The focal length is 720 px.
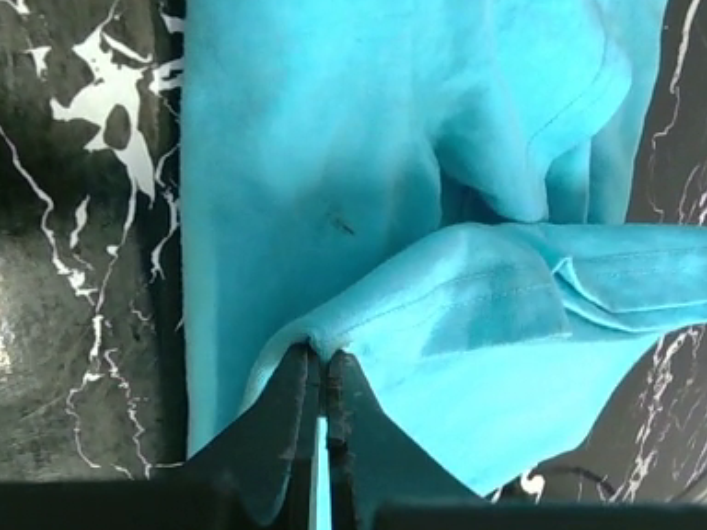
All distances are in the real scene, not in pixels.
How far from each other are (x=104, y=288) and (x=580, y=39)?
0.513 ft

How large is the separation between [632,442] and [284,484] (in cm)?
46.4

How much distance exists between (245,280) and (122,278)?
0.099ft

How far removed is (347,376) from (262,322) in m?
0.073

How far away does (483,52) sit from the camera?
19.8 centimetres

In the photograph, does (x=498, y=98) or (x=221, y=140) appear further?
(x=498, y=98)

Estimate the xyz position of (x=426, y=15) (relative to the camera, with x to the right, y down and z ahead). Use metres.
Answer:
(0.019, -0.064, 0.184)

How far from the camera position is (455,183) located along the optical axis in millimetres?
219

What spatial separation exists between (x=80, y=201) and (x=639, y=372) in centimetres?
37.5

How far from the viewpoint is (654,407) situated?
0.484 meters

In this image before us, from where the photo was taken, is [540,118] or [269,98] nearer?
[269,98]

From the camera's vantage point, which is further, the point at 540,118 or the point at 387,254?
the point at 540,118

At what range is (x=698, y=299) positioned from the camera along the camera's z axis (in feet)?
0.797

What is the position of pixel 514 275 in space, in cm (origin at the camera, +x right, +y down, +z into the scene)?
(4.3, 0.3, 19.6)

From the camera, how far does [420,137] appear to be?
0.200 meters

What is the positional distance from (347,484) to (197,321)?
112mm

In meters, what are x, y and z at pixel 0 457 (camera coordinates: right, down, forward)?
(-0.085, 0.046, 0.170)

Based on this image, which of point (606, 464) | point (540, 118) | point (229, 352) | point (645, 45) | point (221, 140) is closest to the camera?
point (221, 140)

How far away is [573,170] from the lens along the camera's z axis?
25.4 cm

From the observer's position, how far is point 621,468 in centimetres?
49.3

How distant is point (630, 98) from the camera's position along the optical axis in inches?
10.53

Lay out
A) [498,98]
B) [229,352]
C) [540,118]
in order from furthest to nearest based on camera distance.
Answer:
[540,118] → [498,98] → [229,352]

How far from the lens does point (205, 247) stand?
17.4cm
